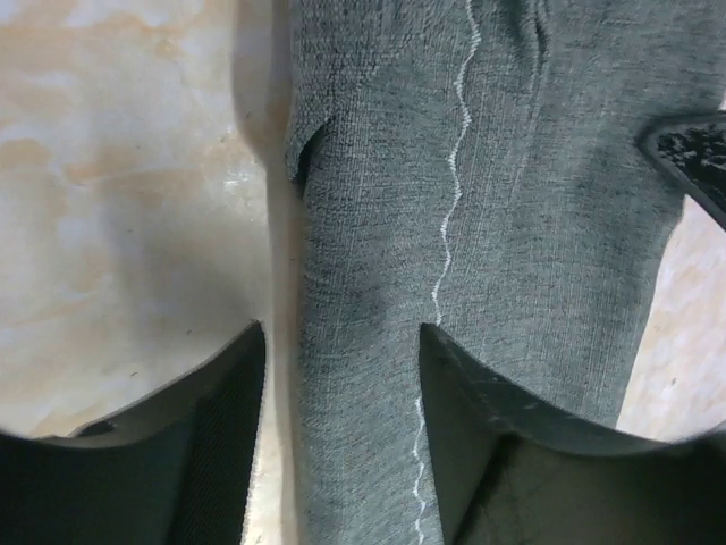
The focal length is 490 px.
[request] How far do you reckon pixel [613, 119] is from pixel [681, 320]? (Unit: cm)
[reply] 22.6 cm
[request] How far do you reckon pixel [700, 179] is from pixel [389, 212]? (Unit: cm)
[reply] 11.2 cm
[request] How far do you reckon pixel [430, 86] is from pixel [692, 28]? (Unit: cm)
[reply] 10.0 cm
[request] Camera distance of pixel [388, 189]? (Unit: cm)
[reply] 14.3 cm
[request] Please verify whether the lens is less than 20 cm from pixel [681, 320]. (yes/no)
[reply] no
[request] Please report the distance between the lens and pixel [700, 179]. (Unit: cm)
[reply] 17.2 cm
